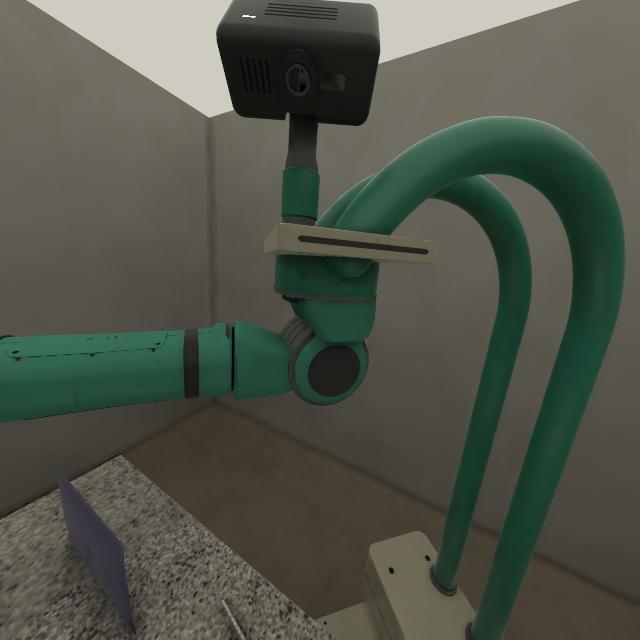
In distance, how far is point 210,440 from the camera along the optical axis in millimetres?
1851

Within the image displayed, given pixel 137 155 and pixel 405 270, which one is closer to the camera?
pixel 405 270

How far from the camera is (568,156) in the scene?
1.002ft

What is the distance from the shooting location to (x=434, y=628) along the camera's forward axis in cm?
66.9

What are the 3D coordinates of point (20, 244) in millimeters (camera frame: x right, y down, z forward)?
(-1422, -358, 1140)

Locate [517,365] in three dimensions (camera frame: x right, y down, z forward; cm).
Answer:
(94.9, 21.9, 115.3)

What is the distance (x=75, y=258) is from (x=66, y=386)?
1593mm

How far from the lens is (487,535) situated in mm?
1321

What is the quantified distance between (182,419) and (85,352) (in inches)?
87.12

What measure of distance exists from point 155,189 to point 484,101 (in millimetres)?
1893

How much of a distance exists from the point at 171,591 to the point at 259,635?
0.187 m

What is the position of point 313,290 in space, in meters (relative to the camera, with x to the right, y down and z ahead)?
(-0.008, -0.035, 0.287)

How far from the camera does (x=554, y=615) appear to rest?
3.360 feet

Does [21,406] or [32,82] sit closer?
[21,406]

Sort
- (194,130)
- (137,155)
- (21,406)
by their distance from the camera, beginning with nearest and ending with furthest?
1. (21,406)
2. (137,155)
3. (194,130)

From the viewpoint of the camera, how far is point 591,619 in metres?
1.021

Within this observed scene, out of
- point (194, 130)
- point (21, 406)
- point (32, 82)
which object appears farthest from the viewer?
point (194, 130)

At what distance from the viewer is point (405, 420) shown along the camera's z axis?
1.465 metres

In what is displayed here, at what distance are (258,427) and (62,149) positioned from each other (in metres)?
2.098

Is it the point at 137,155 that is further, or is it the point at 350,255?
the point at 137,155

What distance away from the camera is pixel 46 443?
4.390 ft

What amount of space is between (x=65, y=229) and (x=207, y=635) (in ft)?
5.740

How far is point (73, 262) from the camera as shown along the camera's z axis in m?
1.308
